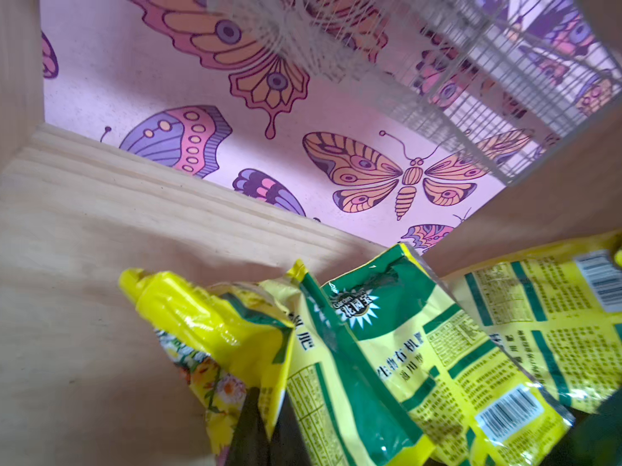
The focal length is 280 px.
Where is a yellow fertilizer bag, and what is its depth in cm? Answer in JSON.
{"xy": [572, 303], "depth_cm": 18.2}
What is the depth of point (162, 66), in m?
0.277
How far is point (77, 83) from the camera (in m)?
0.275
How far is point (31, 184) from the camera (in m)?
0.144
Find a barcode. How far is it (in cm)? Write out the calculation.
Pixel: (512, 412)
Endpoints: (484, 432), (534, 396)
Apparent span = √((534 - 484)² + (432 - 396)²) = 62 px
Actual span ≈ 3.7 cm
Distance from the camera = focal length · actual span / apparent span = 280 · 3.7 / 62 = 16.7 cm
